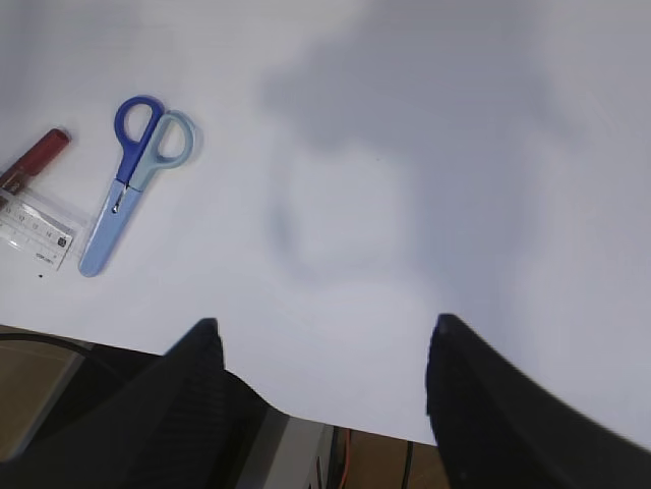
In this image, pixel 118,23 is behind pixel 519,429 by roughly 23.8cm.
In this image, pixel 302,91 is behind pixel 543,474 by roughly 24.3cm.
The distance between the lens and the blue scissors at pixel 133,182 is 31.5cm.
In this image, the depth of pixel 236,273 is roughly 32.4cm.
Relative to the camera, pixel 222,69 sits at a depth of 30.9cm.
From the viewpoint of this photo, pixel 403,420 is 32.8cm away.
